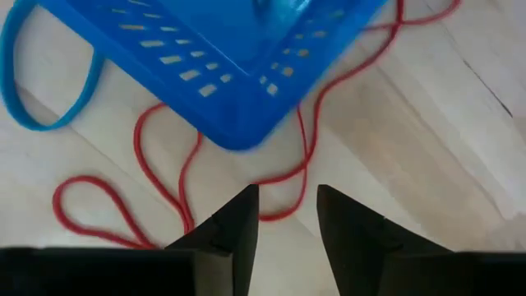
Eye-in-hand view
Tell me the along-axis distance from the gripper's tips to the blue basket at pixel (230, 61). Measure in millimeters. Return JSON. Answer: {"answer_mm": 26}
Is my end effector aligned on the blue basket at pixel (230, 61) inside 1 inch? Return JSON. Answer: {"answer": false}
